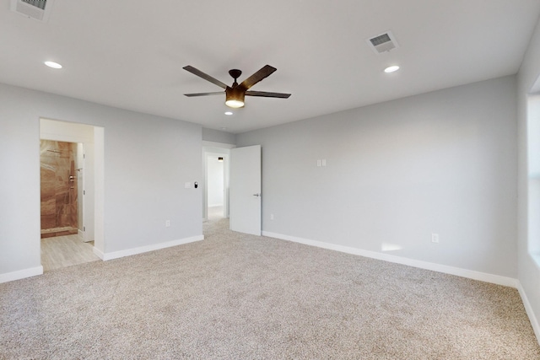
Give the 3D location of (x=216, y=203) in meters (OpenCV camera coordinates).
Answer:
(-2.42, 1.07, 10.63)

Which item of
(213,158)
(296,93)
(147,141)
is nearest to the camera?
(296,93)

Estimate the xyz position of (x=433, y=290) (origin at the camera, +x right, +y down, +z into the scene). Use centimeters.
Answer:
(185, 125, 267)

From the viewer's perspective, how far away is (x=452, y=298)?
8.19 feet

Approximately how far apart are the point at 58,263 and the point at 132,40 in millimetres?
3549

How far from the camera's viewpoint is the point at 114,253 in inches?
149

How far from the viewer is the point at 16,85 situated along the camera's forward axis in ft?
9.77

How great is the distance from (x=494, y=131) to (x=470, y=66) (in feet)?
2.96

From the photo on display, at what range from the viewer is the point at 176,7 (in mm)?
1649

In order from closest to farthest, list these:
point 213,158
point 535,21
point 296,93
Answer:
point 535,21
point 296,93
point 213,158

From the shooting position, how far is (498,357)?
66.1 inches

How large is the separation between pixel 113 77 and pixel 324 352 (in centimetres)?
347

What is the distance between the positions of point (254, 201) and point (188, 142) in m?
1.94

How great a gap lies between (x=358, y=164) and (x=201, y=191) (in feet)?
10.5

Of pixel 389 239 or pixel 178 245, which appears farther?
pixel 178 245

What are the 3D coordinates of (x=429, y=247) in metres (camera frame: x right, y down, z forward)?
(2.21, 0.94, 3.26)

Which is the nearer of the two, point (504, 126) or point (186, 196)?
point (504, 126)

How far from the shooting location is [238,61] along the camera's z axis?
2367mm

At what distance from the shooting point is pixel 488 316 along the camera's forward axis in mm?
2160

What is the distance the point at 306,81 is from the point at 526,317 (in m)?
3.19

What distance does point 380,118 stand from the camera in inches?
145

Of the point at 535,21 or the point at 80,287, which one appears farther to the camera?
the point at 80,287

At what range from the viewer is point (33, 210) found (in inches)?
123
